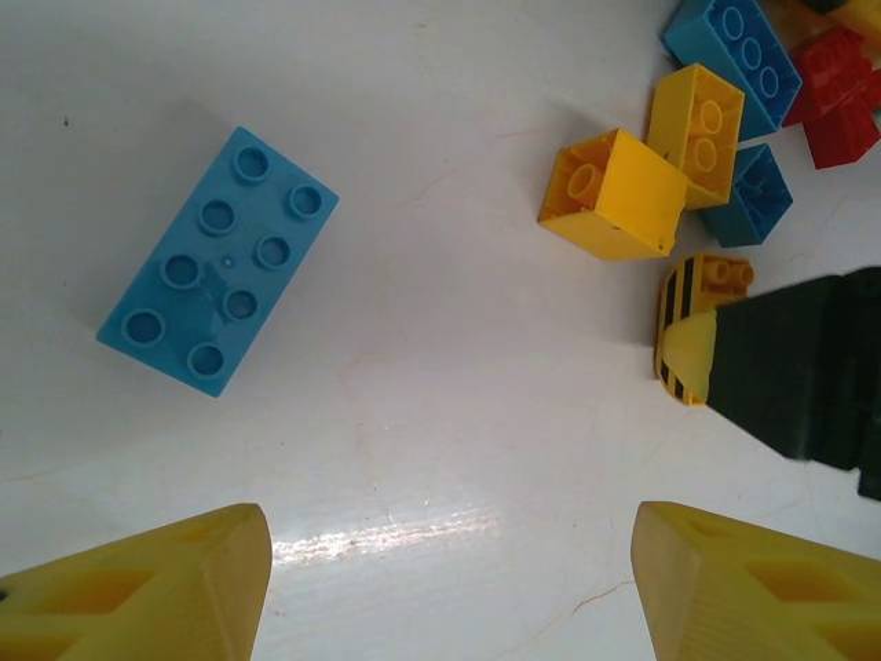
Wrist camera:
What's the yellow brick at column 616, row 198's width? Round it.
The yellow brick at column 616, row 198: about 5 centimeters.
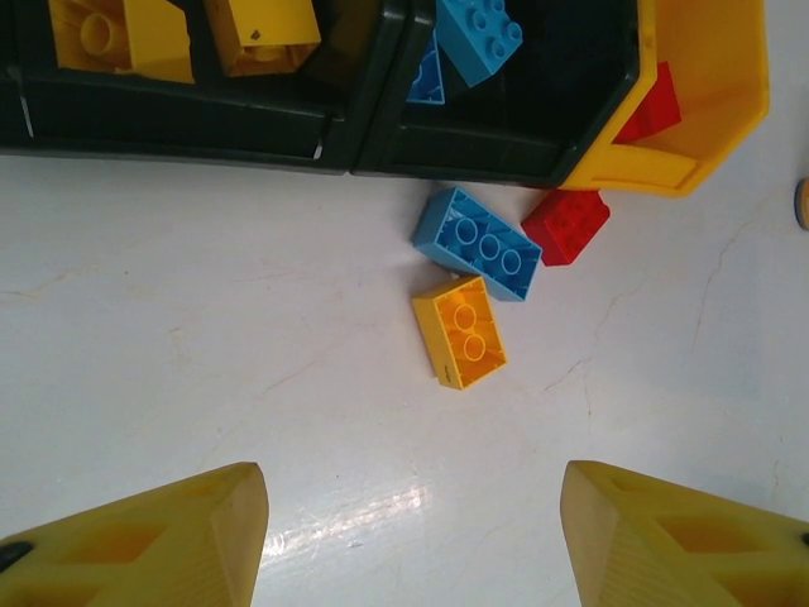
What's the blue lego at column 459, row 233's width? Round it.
The blue lego at column 459, row 233: about 3 centimeters.
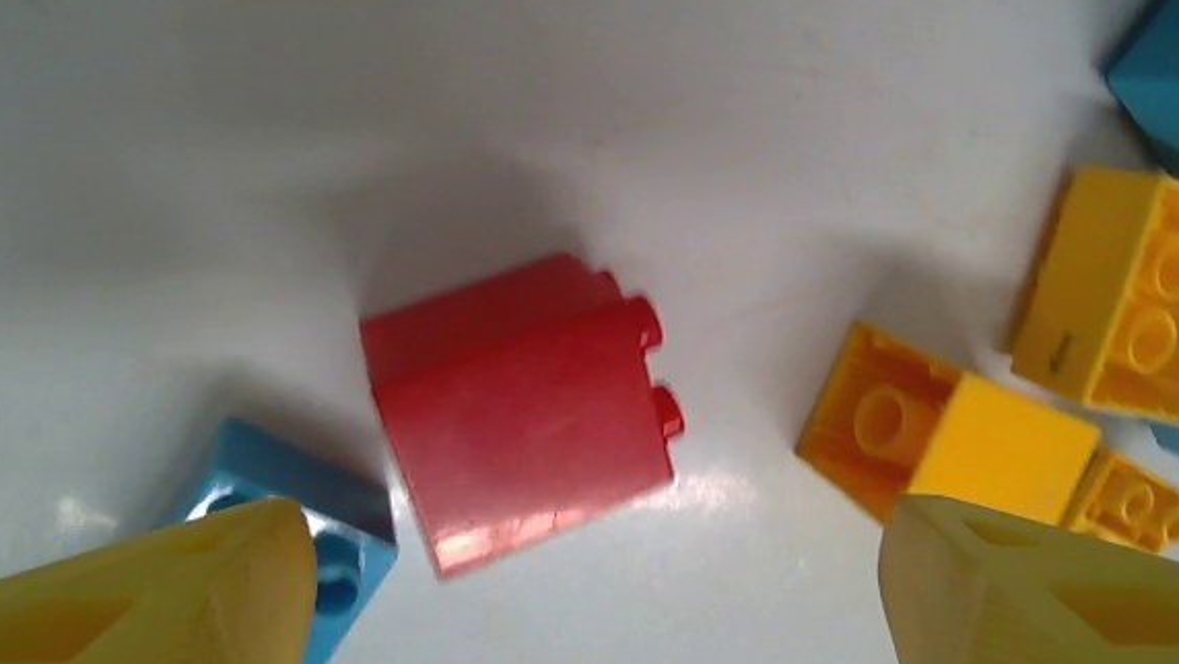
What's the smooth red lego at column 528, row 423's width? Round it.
The smooth red lego at column 528, row 423: about 4 centimeters.
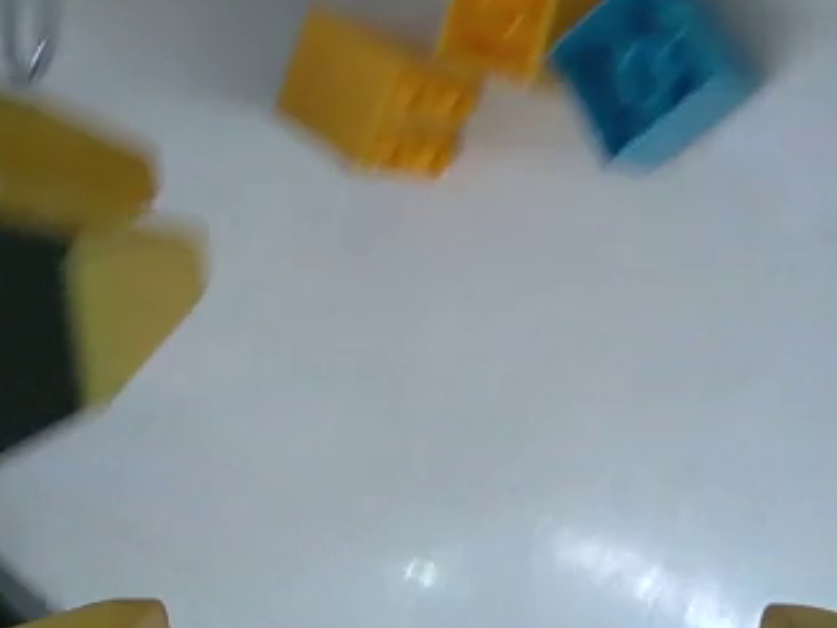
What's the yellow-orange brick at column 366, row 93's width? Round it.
The yellow-orange brick at column 366, row 93: about 3 centimeters.
